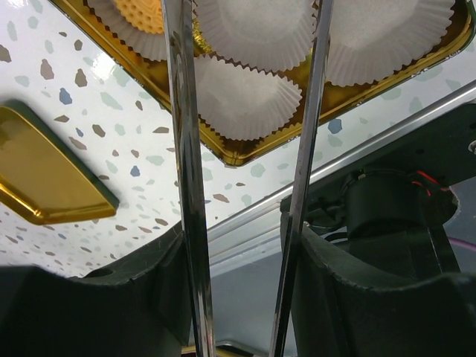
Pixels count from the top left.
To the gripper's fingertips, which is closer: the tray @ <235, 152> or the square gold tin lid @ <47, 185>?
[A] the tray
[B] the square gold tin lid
A
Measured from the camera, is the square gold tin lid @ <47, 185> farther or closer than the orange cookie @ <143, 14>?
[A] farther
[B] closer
A
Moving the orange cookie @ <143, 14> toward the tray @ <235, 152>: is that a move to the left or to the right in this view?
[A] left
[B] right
B
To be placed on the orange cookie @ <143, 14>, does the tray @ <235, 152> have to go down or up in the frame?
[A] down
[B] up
B
